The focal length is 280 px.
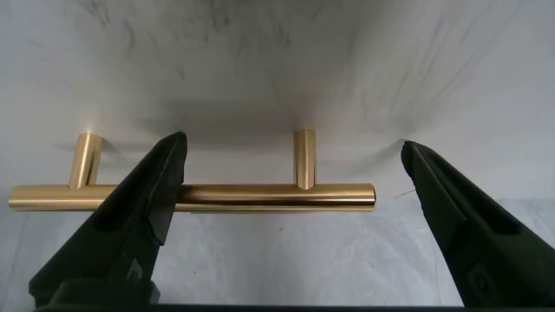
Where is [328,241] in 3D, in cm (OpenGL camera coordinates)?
(9.3, -15.3, -50.2)

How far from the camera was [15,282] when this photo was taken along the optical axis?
50.9 cm

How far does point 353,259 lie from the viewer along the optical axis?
1.619 ft

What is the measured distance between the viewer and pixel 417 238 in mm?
493

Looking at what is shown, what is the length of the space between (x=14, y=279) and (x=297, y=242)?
51.7 cm

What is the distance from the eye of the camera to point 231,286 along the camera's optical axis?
49.6cm

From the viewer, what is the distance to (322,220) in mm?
510

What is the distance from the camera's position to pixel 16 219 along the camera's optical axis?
1.728 feet

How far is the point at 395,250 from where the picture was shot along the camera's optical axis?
0.492 metres

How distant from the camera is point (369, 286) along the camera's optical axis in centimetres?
48.2

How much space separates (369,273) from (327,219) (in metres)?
0.115

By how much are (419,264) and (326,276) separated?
6.33 inches

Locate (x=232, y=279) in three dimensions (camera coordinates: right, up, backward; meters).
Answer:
(-0.076, -0.220, -0.498)

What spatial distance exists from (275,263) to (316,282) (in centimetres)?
7.7

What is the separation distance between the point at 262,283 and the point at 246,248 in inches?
2.61

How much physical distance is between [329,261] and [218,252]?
198 millimetres

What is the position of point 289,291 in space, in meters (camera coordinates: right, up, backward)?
(0.023, -0.236, -0.488)

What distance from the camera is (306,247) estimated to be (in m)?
0.502
